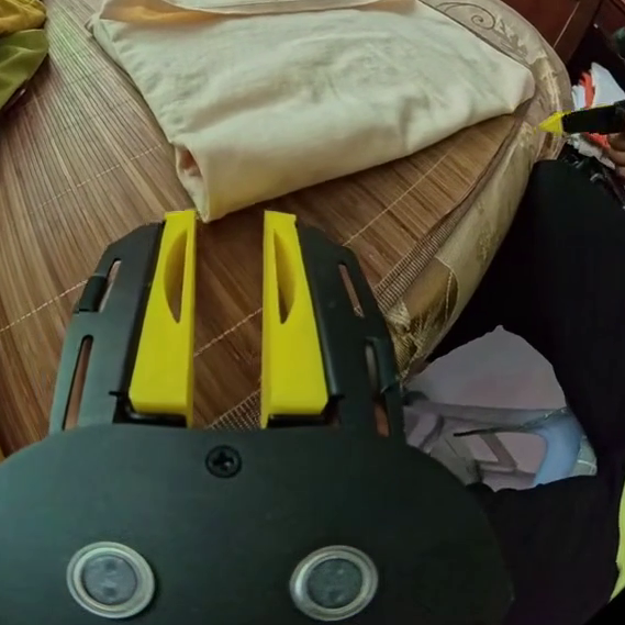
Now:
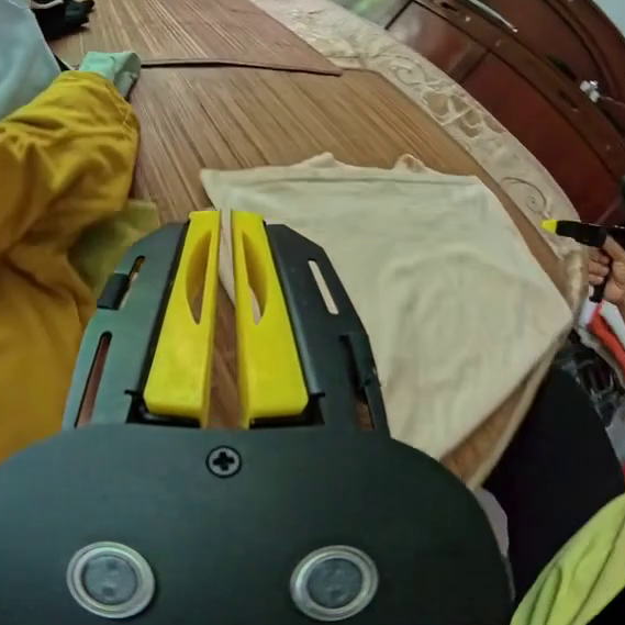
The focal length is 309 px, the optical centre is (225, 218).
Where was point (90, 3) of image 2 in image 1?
out of view
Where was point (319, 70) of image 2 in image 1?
out of view
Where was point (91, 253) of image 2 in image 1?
out of view
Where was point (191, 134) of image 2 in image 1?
[91, 4]
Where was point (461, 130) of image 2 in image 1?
out of view
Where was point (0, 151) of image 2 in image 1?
out of view
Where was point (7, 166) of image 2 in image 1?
out of view
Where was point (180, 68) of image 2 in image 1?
out of view
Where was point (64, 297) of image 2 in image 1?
out of view
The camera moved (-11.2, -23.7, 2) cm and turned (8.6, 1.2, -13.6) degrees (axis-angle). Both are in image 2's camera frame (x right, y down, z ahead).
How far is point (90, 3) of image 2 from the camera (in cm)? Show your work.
In image 1: out of view, so can't triangulate
Depth by eye ≈ 75.8 cm
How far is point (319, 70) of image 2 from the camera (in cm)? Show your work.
In image 1: out of view, so can't triangulate
Depth by eye ≈ 81.5 cm
